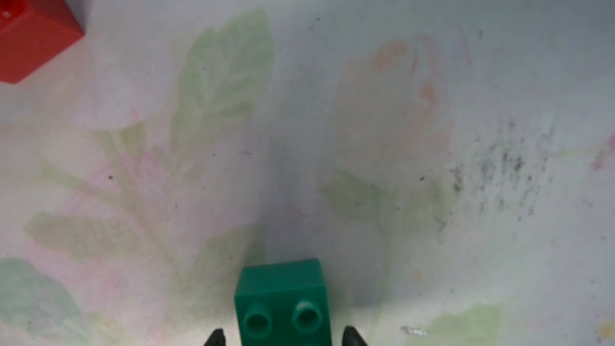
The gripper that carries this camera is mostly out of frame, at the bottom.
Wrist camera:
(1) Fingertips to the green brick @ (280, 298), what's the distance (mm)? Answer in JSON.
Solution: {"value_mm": 21}
